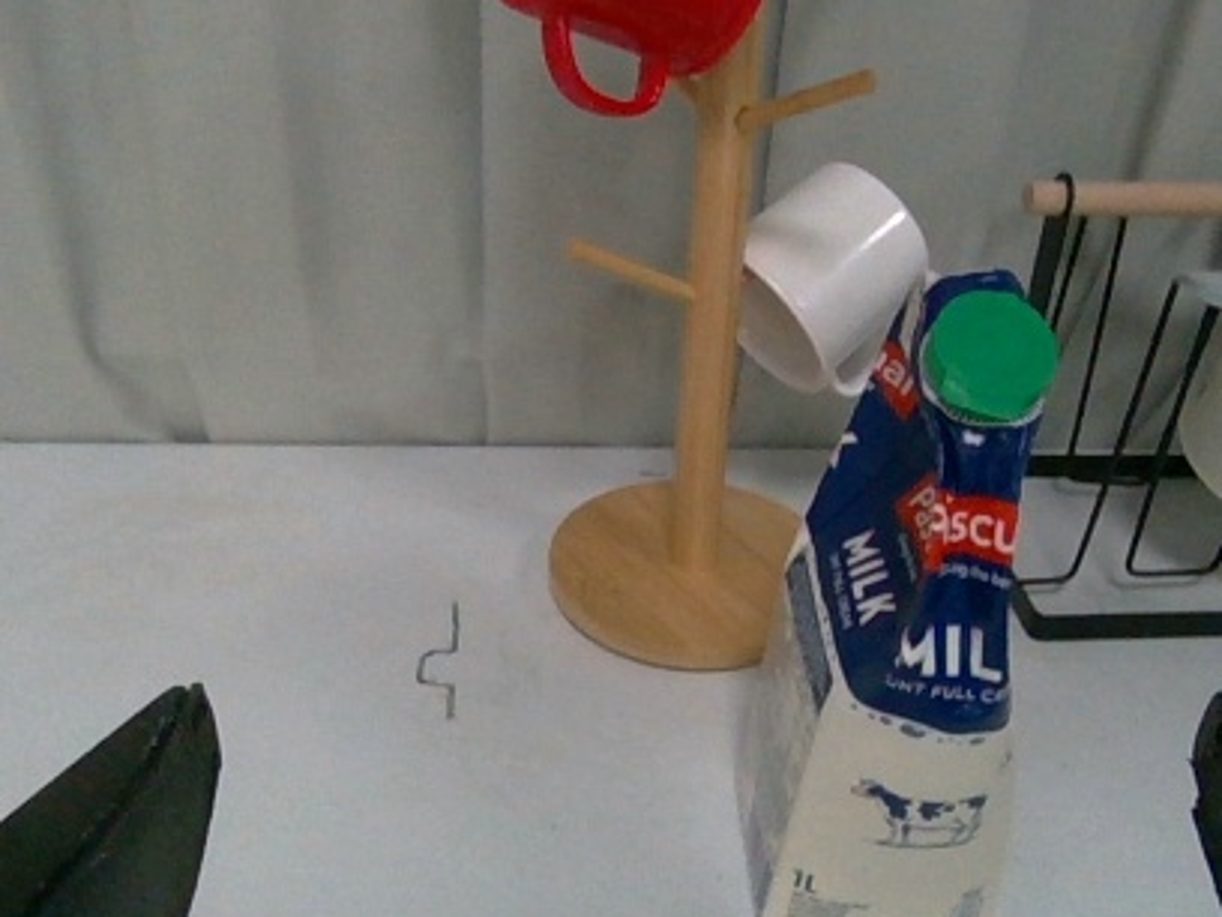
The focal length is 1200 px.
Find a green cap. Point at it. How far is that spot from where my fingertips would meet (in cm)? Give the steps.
Where the fingertips would meet: pixel (679, 699), depth: about 10.2 cm
Green cap: pixel (989, 352), depth: about 28.2 cm
Forward = object depth - fingertip depth = 28.2 - 10.2 = 18.0 cm
Right of the fingertips: about 8.9 cm
Down from the fingertips: about -4.4 cm
Total distance = sqrt(forward^2 + right^2 + down^2) = sqrt(18.0^2 + 8.9^2 + (-4.4)^2) = 20.6 cm
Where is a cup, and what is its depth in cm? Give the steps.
Location: (837, 250)
Opposite edges: (770, 371), (877, 180)
Size in the image = sqrt((877 - 770)^2 + (371 - 180)^2) = 219 px
True size: about 8.9 cm
Distance = focal length * true size / size in the image = 1200 * 8.9 / 219 = 48.8 cm
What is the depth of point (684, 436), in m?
0.491
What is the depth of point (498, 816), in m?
0.424
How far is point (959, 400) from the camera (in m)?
0.280
